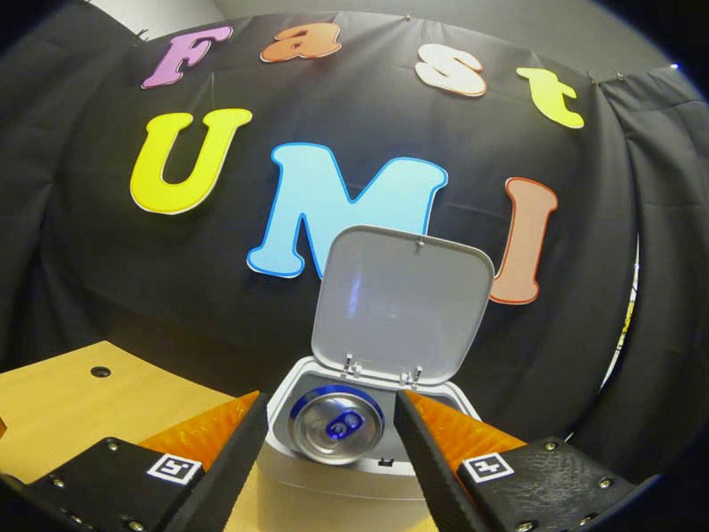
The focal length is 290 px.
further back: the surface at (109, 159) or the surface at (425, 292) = surface at (109, 159)
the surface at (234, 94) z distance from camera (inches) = 20.3
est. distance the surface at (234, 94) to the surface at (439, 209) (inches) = 21.8
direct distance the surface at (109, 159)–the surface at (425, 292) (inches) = 33.8
